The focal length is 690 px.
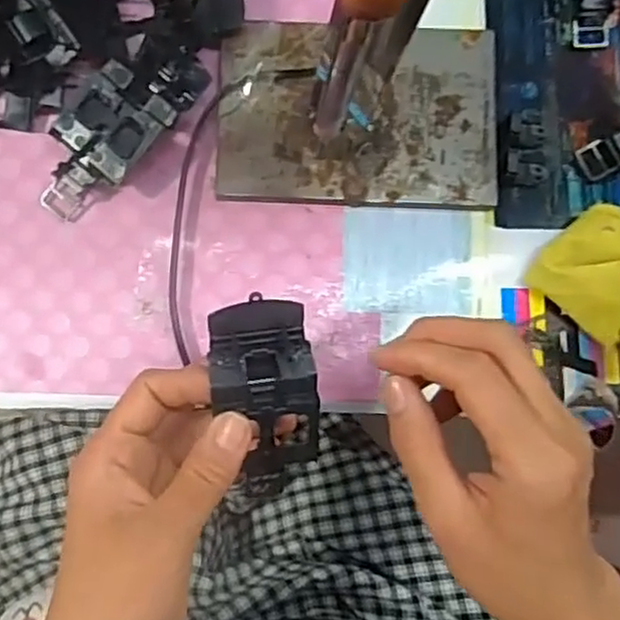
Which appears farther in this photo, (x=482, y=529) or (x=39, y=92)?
(x=39, y=92)

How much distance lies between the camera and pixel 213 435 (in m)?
0.283

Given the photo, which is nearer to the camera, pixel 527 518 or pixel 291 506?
pixel 527 518

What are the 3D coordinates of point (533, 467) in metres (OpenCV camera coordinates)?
(0.081, 0.057, 0.264)

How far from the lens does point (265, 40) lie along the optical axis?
0.369 m

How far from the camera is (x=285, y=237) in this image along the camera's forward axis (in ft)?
1.225

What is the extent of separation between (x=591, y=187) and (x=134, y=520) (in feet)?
0.964

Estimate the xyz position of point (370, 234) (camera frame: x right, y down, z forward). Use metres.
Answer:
(0.031, -0.041, 0.376)

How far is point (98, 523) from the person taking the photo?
0.892ft

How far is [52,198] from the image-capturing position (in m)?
0.356

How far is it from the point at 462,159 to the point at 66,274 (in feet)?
0.722

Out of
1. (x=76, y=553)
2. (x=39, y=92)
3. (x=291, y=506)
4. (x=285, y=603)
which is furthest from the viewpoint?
(x=291, y=506)

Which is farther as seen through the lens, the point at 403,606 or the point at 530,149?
the point at 403,606

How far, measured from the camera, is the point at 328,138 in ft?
1.196

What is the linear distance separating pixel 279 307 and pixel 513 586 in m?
0.146

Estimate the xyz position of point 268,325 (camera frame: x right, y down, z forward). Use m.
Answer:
(-0.018, 0.006, 0.294)

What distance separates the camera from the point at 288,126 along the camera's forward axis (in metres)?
0.364

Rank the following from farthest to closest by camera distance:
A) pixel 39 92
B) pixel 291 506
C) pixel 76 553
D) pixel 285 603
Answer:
pixel 291 506 > pixel 285 603 > pixel 39 92 > pixel 76 553

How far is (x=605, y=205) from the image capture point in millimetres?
378

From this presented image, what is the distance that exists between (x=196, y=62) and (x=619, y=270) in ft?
0.797

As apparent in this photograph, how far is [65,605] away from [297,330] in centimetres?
14.1

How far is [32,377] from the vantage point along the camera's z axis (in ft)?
1.149

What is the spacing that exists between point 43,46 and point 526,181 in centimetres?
26.1
